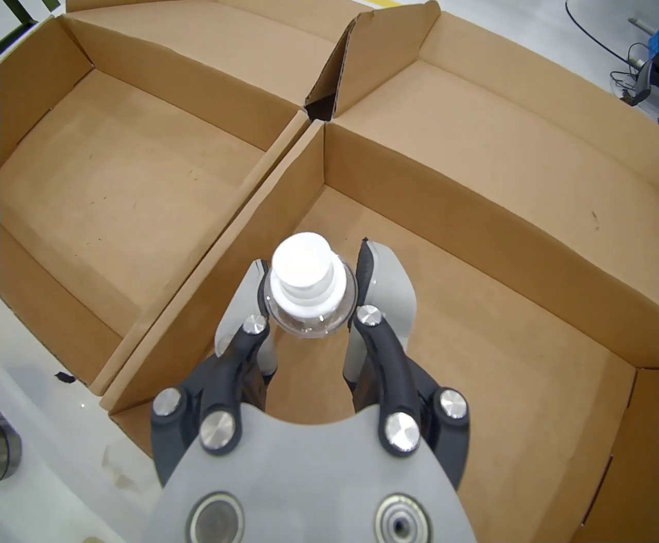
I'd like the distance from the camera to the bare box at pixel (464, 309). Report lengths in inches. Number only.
7.5
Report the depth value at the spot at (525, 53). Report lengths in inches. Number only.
9.3
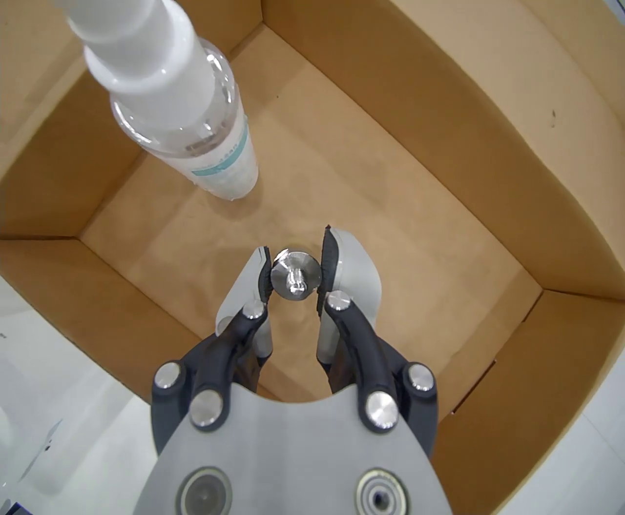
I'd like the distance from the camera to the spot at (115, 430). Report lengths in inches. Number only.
6.6
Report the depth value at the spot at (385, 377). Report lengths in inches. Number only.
2.5
